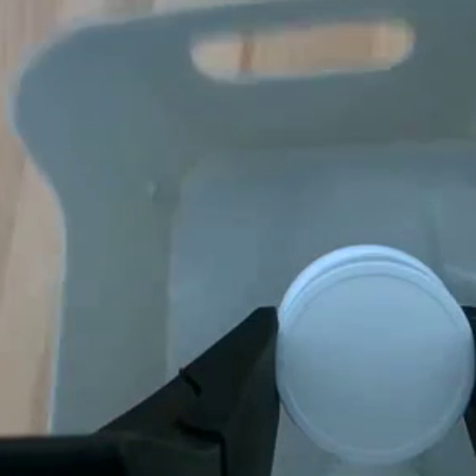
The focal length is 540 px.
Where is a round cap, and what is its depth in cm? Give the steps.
Pixel: (374, 334)
Endpoints: (375, 247), (375, 463)
Span in the image = 463 - 247 = 216 px
Actual span: about 3.7 cm
Depth = focal length * actual span / span in the image = 540 * 3.7 / 216 = 9.2 cm
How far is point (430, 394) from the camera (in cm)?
8.9
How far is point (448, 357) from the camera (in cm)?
8.9
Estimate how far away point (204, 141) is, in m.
0.193
